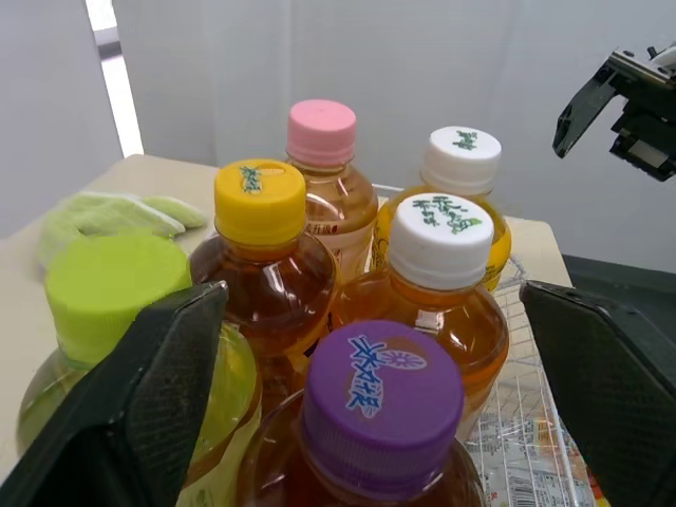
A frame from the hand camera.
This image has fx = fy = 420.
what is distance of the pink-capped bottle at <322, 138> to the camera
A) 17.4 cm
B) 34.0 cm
A
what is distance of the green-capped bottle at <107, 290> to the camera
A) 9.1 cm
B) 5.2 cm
A
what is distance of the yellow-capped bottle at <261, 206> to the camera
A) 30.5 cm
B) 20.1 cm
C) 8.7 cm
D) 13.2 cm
D
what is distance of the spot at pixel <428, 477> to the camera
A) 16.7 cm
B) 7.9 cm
B
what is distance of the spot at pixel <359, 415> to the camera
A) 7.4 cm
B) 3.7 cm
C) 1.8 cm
A
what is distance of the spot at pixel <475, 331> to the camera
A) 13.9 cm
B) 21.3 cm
A
